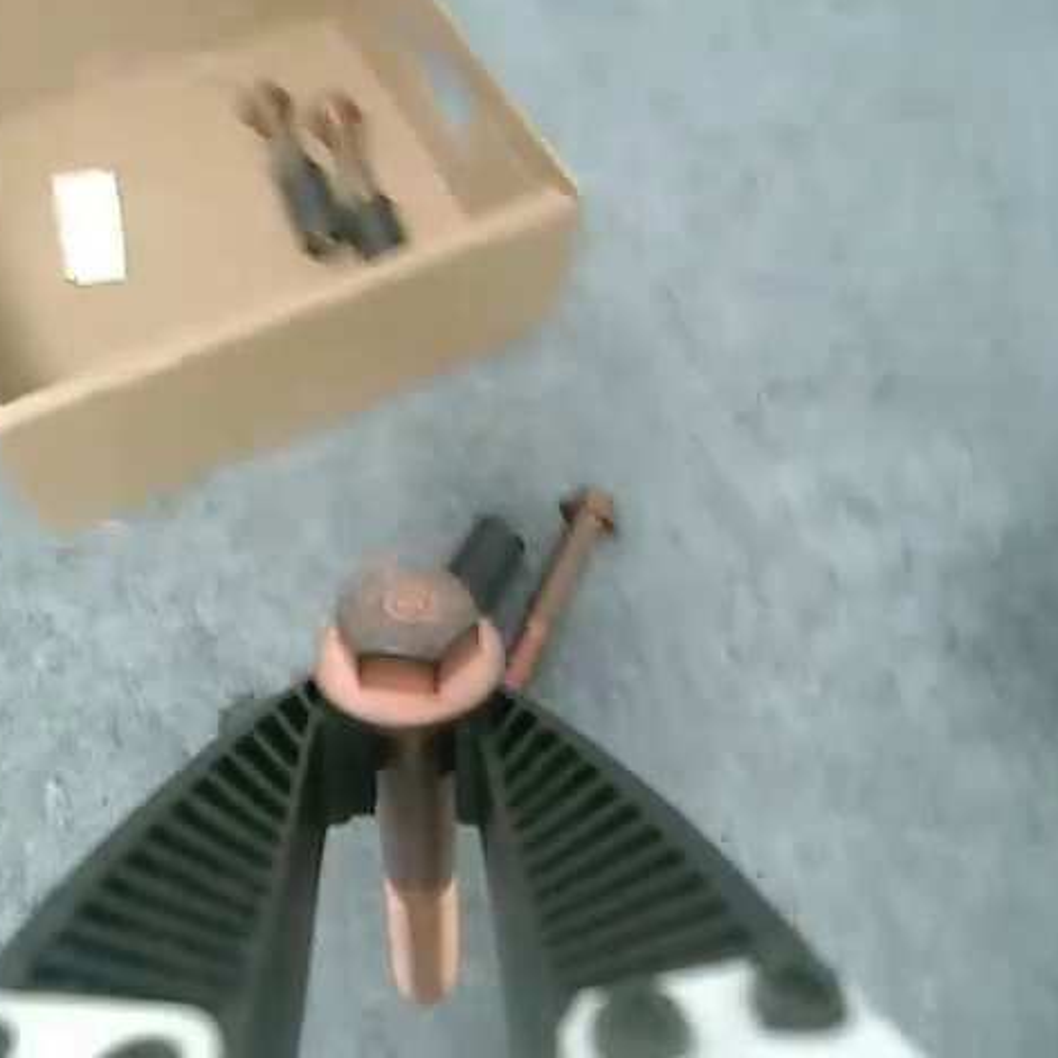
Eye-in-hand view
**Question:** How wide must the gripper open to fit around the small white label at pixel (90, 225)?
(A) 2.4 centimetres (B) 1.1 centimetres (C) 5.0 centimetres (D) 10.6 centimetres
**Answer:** (A) 2.4 centimetres

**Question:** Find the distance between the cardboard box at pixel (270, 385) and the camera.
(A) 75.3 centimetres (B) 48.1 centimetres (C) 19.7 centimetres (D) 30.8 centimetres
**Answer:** (D) 30.8 centimetres

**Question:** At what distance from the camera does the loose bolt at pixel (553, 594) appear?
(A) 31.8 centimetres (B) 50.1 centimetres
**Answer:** (A) 31.8 centimetres

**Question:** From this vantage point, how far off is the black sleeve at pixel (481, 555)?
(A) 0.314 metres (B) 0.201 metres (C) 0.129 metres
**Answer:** (A) 0.314 metres

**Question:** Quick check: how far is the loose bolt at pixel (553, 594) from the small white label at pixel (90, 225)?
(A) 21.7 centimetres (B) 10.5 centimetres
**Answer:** (A) 21.7 centimetres

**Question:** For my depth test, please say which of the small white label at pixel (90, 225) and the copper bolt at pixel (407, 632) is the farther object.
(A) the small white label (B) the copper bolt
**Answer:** (A) the small white label

